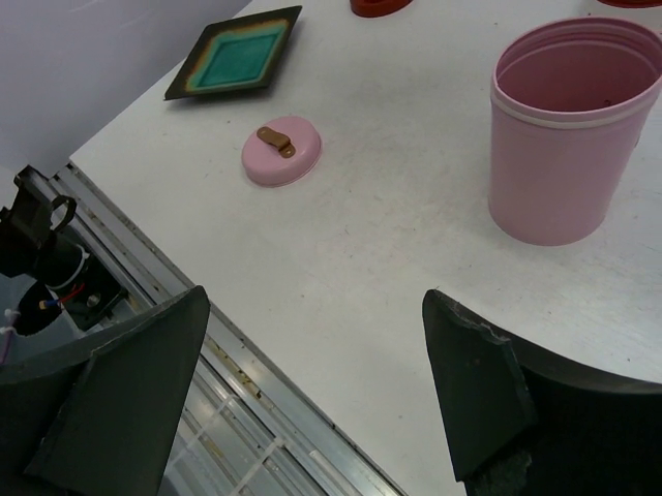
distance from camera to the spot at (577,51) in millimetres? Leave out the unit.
309
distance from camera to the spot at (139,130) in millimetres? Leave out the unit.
694
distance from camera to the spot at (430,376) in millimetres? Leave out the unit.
348
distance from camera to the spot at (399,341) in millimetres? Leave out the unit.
371
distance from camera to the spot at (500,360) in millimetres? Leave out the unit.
86
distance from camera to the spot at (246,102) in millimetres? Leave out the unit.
641
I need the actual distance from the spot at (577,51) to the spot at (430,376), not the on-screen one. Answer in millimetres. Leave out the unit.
285
